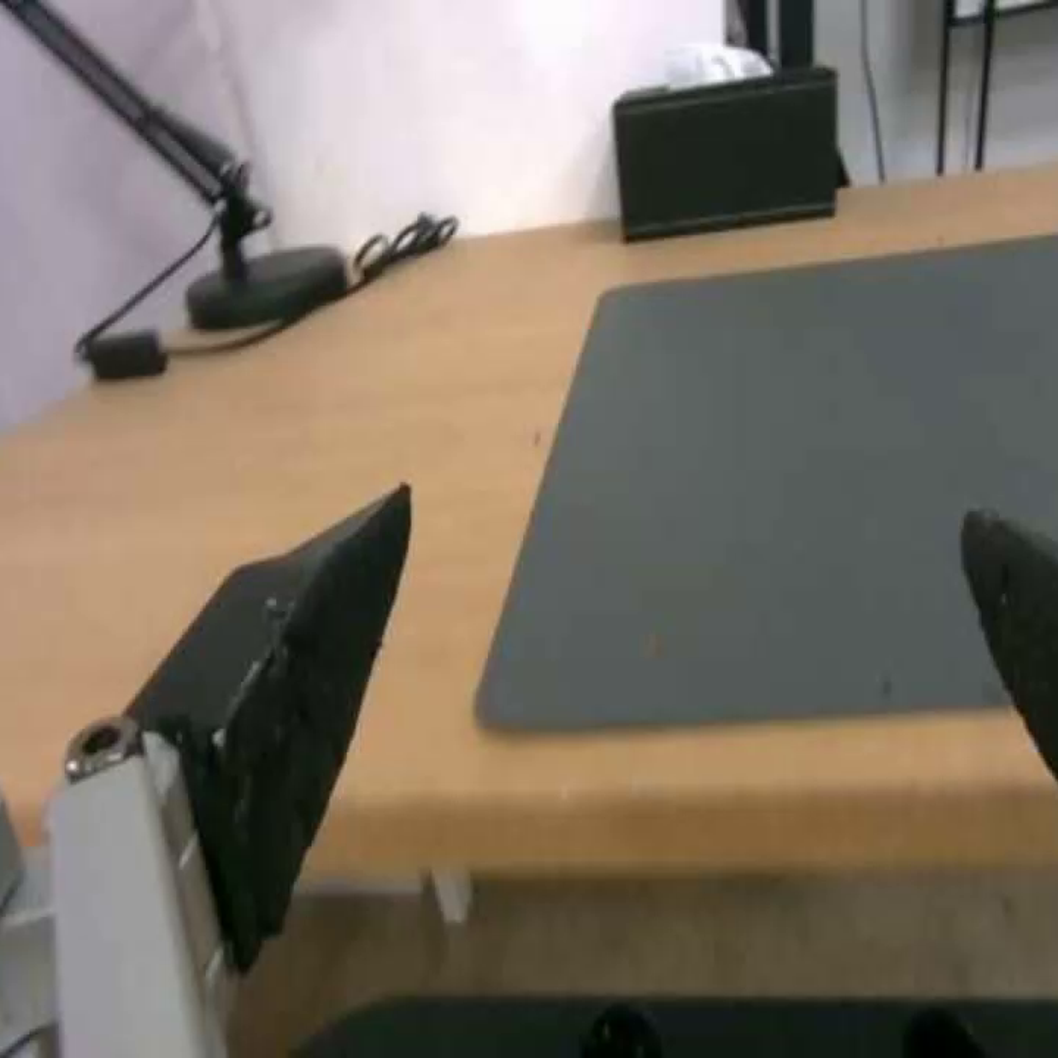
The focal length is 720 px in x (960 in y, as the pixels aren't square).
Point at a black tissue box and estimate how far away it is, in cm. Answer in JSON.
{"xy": [739, 152], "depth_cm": 62.9}
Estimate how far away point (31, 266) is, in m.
0.789
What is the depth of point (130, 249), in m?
0.781
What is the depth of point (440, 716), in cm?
23.2
